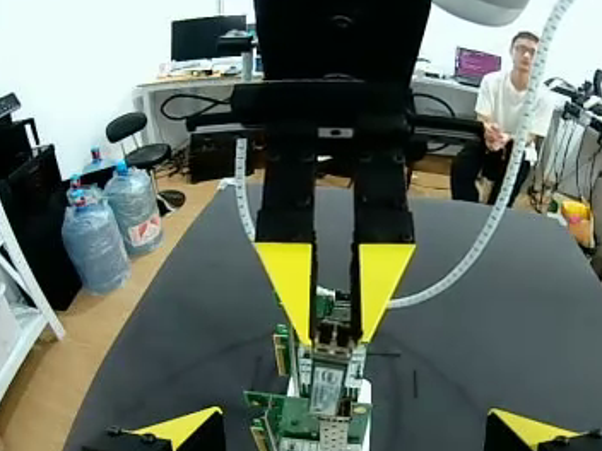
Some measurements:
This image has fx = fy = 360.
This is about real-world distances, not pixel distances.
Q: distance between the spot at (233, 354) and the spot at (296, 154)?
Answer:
26.9cm.
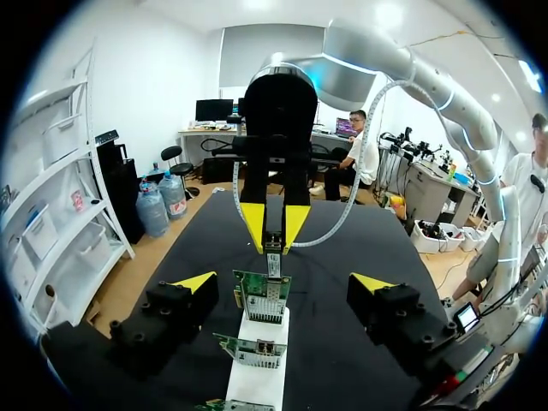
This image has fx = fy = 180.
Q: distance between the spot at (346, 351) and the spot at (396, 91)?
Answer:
333.2cm.
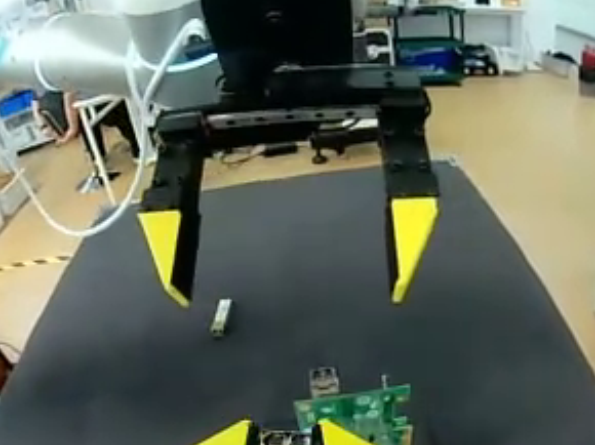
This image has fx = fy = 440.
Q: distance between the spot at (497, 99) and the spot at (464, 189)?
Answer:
281.9cm.
